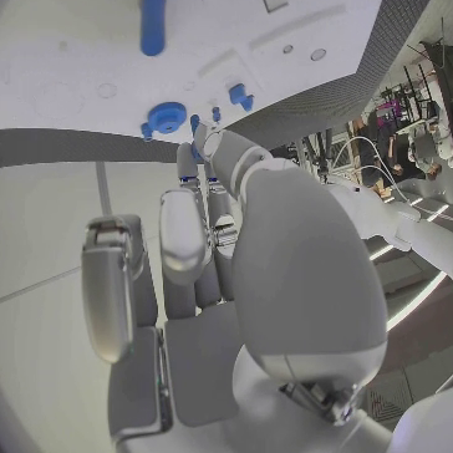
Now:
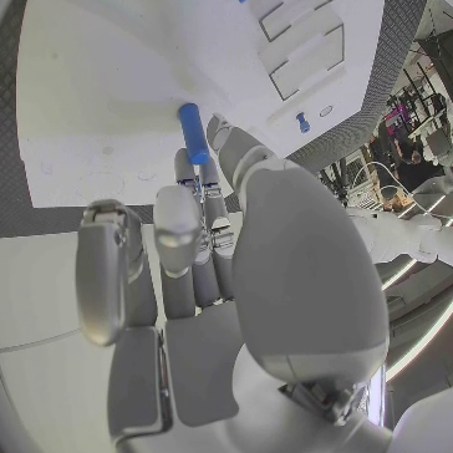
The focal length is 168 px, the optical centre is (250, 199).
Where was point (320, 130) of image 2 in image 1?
[310, 80]
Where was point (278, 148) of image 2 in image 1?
[260, 88]
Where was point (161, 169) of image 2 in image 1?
[124, 86]
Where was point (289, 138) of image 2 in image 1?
[273, 79]
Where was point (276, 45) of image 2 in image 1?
out of view
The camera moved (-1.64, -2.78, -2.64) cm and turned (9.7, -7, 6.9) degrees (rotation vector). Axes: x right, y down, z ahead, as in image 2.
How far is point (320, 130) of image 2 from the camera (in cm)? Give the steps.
In image 1: (310, 80)
Lens distortion: too large to triangulate
Depth by eye ≈ 28.5 cm
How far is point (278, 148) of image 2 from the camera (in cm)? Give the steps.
In image 1: (260, 88)
Lens distortion: too large to triangulate
Depth by eye ≈ 27.8 cm
